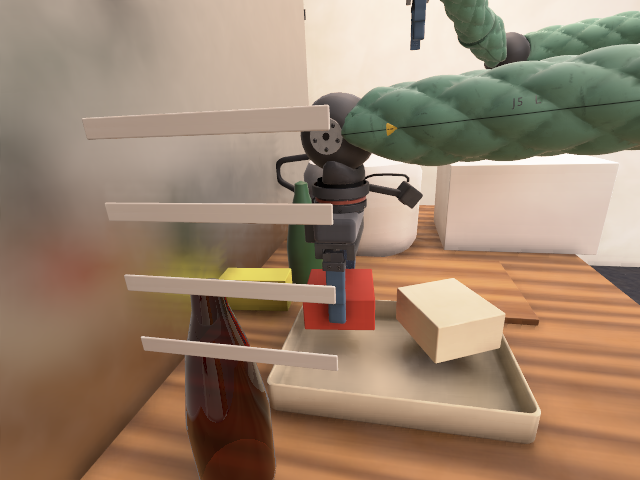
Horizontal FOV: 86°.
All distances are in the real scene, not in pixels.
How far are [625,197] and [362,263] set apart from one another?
2625mm

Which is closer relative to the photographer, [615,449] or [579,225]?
[615,449]

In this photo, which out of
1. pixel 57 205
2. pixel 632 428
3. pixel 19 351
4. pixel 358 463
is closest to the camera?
pixel 19 351

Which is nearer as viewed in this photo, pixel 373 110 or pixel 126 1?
pixel 373 110

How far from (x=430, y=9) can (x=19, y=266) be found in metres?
2.648

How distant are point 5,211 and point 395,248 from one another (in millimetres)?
669

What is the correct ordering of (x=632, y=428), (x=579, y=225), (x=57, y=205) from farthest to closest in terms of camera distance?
(x=579, y=225)
(x=632, y=428)
(x=57, y=205)

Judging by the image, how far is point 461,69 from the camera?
2.301 m

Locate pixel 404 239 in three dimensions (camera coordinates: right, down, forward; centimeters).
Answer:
(19.6, -0.1, 79.4)

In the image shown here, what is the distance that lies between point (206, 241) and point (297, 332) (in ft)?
0.696

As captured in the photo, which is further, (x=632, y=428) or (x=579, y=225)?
(x=579, y=225)

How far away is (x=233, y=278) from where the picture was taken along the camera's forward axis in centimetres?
58.8

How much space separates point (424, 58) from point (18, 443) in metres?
2.655

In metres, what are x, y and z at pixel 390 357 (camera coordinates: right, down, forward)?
(0.095, 0.159, 0.461)

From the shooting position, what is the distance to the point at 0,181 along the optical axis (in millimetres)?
264

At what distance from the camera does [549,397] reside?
1.291 feet

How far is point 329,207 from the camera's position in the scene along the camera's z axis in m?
0.185

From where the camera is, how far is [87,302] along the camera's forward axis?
34.3cm

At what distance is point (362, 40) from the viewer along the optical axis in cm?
235.9

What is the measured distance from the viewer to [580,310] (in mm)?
555

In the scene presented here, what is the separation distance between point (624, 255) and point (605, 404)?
9.359 feet

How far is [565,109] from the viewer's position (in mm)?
277

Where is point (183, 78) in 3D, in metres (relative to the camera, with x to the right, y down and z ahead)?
(-0.195, -0.231, 0.488)
